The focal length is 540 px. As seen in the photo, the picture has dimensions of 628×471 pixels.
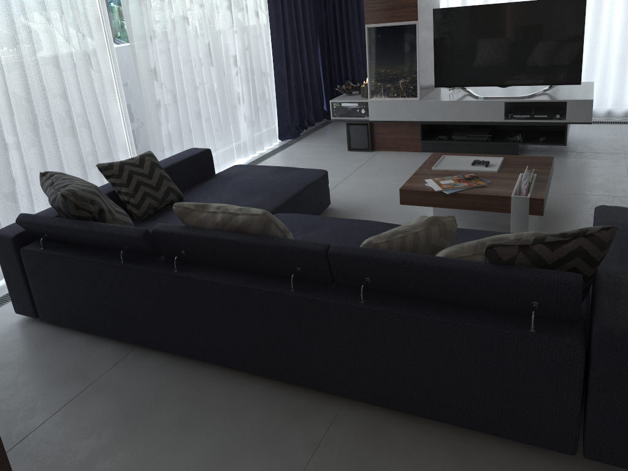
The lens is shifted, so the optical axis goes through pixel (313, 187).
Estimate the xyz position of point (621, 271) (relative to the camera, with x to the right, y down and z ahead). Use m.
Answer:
(1.01, 0.28, 1.78)

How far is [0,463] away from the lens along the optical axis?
1.53 m

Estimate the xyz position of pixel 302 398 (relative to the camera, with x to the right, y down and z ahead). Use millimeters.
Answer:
(-44, 816, 2092)

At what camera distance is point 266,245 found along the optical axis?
204cm

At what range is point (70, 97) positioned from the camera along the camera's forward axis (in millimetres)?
3607

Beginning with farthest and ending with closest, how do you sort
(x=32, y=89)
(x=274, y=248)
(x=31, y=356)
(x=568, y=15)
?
(x=568, y=15), (x=32, y=89), (x=31, y=356), (x=274, y=248)

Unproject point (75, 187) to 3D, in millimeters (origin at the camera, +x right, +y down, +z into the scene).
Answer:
(-1105, 1, 2512)

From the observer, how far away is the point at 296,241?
2010mm

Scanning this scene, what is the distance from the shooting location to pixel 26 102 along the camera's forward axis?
335 centimetres

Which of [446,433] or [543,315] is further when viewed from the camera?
[446,433]

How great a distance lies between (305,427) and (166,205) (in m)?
1.79

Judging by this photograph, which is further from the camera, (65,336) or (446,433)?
(65,336)

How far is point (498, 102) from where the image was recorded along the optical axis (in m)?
4.65

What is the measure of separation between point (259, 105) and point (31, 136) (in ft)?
8.75

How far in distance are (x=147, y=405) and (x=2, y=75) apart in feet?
7.24

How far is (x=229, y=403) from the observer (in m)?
2.10

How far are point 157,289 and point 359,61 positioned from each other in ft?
16.2

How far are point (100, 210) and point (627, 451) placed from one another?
2.25 meters

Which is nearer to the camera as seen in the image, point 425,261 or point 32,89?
point 425,261

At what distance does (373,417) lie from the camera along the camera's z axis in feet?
6.43

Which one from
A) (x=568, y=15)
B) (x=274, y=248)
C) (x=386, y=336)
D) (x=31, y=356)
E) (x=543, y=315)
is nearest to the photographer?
(x=543, y=315)

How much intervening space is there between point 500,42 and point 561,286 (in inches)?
140

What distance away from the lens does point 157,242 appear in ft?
7.60
